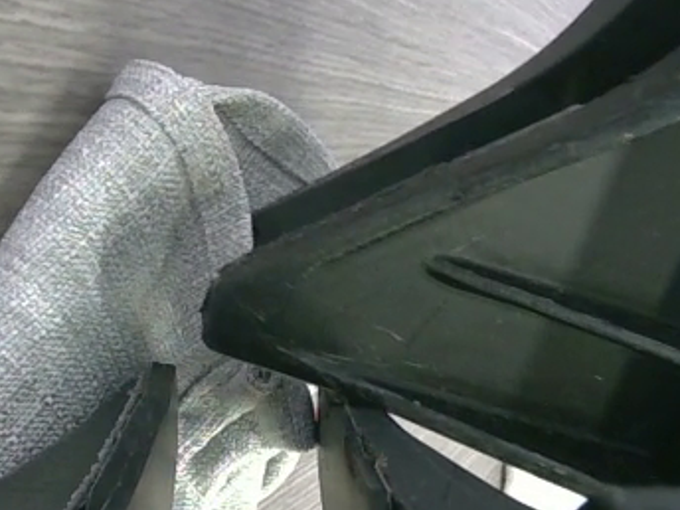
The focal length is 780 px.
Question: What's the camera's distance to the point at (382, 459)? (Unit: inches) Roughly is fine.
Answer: roughly 4 inches

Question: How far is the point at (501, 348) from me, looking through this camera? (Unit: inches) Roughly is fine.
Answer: roughly 5 inches

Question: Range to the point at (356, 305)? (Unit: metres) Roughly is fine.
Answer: roughly 0.12 metres

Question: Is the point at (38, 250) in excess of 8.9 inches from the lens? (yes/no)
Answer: no

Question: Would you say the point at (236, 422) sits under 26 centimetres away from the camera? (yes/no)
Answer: yes

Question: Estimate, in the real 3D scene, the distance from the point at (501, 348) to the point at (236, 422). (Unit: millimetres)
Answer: roughly 65 millimetres

